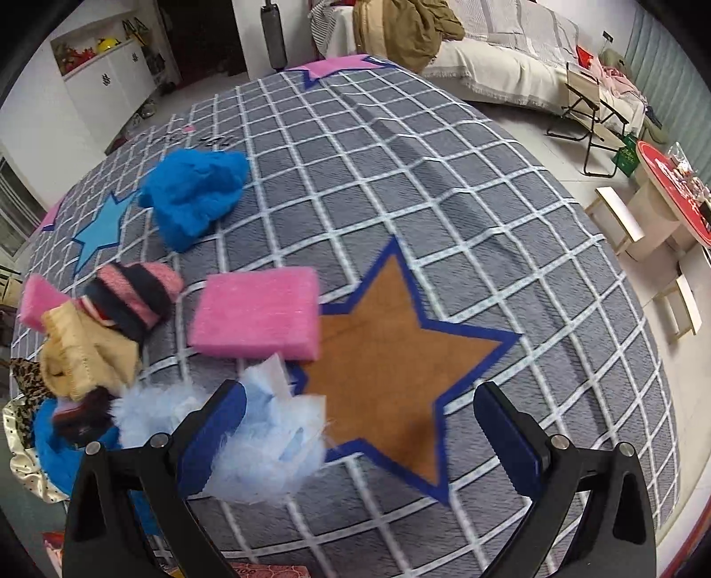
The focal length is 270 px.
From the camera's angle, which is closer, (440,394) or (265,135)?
(440,394)

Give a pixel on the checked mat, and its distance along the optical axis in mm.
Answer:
(445, 178), 173 mm

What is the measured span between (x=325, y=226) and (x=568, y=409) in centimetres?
20.4

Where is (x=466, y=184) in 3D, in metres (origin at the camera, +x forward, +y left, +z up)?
(0.172, -0.078, 0.086)

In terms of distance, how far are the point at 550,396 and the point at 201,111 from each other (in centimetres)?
37.6

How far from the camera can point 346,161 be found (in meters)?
0.17

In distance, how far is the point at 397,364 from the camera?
0.466ft

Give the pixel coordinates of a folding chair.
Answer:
(587, 116)

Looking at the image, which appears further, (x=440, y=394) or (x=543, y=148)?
(x=543, y=148)

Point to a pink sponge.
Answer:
[258, 318]

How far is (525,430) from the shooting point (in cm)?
6.8

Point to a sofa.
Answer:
(511,58)

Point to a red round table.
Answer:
[676, 191]

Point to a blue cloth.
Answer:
(196, 196)

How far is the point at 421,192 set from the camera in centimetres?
16.9

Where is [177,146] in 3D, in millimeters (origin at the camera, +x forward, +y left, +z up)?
(173, 160, 140)

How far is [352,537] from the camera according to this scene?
0.380ft

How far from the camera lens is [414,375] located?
0.14 metres

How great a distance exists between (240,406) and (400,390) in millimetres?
81

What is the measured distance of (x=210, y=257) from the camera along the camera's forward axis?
0.495ft

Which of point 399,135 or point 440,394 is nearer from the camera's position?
point 440,394

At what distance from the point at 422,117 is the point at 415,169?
67 mm

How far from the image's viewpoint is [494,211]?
0.17 m
